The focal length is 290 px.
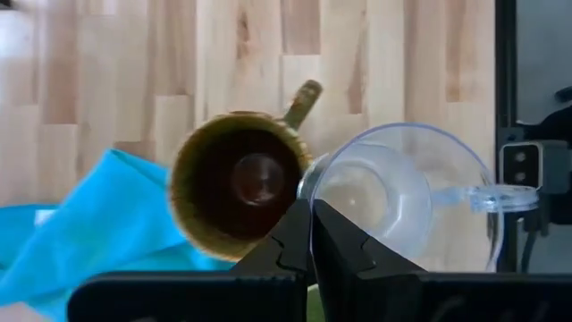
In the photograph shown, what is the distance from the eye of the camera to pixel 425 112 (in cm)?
30.1

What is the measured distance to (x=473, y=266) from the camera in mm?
300

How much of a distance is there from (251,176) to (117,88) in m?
0.179

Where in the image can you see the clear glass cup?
(403,197)

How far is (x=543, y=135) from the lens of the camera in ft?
0.959

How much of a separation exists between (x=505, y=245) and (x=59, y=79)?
0.514m

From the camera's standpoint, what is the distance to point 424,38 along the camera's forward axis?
0.303 m

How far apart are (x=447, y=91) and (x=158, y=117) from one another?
30.9 centimetres

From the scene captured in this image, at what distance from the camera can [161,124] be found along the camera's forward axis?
1.029 feet

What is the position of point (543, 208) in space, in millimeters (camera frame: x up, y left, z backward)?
(-41, -233, -260)

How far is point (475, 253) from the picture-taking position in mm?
299

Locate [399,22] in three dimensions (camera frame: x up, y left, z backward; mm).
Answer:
(149, -119, -305)

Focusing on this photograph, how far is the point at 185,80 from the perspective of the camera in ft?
1.029

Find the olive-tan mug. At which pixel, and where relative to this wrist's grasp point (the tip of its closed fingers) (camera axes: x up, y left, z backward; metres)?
(239,182), offset (0.000, 0.061, -0.191)

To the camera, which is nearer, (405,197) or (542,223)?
(405,197)

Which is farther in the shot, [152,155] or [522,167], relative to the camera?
[152,155]

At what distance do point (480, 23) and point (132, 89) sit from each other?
1.244 ft

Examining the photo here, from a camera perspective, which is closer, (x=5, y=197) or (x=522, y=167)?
(x=522, y=167)

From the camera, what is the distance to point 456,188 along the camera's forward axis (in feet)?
0.554
